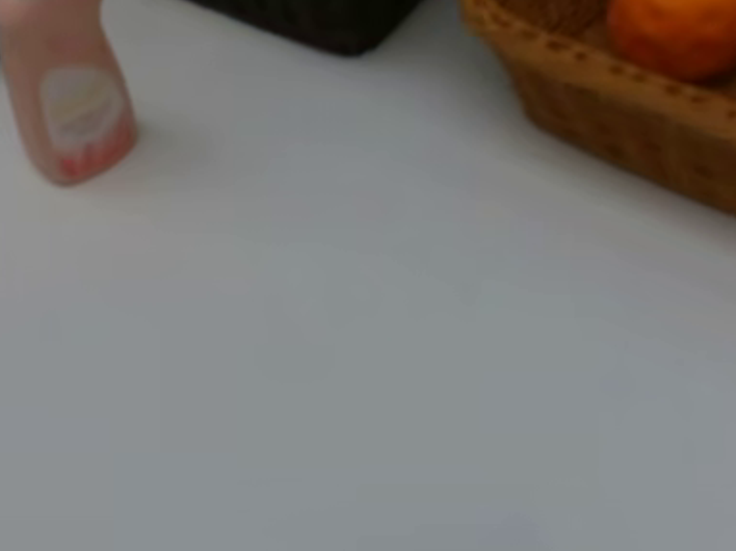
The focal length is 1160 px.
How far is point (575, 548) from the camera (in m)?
0.42
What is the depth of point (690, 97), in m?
0.46
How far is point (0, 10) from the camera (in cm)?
48.1
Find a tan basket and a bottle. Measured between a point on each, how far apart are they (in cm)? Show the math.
Tan basket: pixel (735, 143), depth ≈ 45.3 cm
Bottle: pixel (72, 103), depth ≈ 52.1 cm
Difference across the image ≈ 27.6 cm
Depth difference = 52.1 - 45.3 = 6.8 cm
Straight-line distance = √(difference across the image² + depth difference²) = √(27.6² + 6.8²) = 28.4 cm
